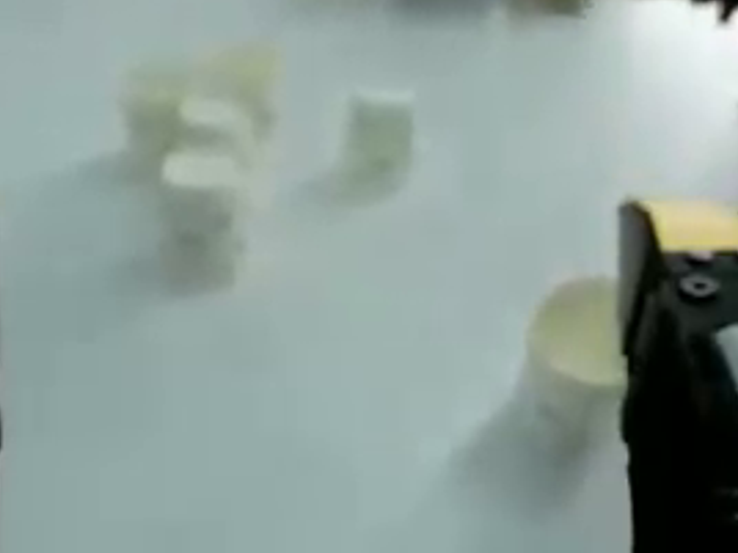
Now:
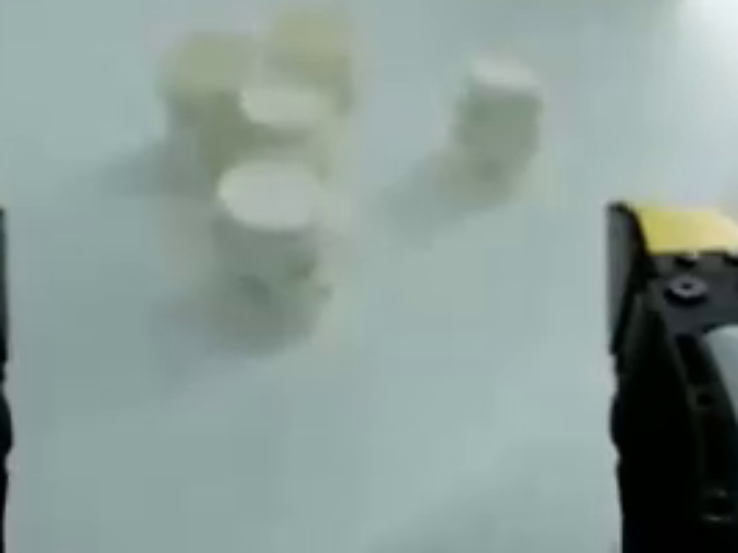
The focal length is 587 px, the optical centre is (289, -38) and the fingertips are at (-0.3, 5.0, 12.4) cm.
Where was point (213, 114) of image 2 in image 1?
[161, 123]
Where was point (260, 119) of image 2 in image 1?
[197, 123]
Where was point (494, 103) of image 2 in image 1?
[378, 116]
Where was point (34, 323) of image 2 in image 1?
[18, 317]
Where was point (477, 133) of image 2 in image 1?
[368, 140]
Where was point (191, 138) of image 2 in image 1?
[144, 145]
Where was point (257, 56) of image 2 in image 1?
[197, 76]
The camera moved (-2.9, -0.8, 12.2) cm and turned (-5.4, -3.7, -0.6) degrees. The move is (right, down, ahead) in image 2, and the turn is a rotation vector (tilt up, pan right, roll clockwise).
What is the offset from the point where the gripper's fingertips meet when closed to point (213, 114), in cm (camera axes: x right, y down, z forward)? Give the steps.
In image 1: (161, 123)
Lens distortion: too large to triangulate
Depth: about 34.6 cm
Right of the camera: about -4.7 cm
Down from the camera: about 9.2 cm
From the fingertips = (right, down, depth) - fingertips = (-4.7, 9.2, 34.6) - (-0.3, 5.0, 12.4) = (-4.4, 4.2, 22.2) cm
Is that point where the fingertips would close? no
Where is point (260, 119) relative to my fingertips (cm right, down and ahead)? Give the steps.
In image 1: (197, 123)
Lens distortion: small
Corrected for the turn = (197, 123) rotated by (5.4, 3.7, 0.6) degrees = (236, 63)
Parallax in y = 63 - 119 = -56 px
Pixels from centre = 63 - (-38) = 101 px
Depth = (focal length * move down - pixels from centre * move ahead) / parallax = (587 * (-0.8) - 101 * 12.2) / (-56) = (-469.6 - 1232.2) / (-56) = -1701.8 / (-56) = 30.4 cm
Right of the camera: about -1.6 cm
Down from the camera: about 8.3 cm
From the fingertips = (right, down, depth) - fingertips = (-1.6, 8.3, 30.4) - (-0.3, 5.0, 12.4) = (-1.3, 3.3, 18.0) cm
Is that point where the fingertips would close? no
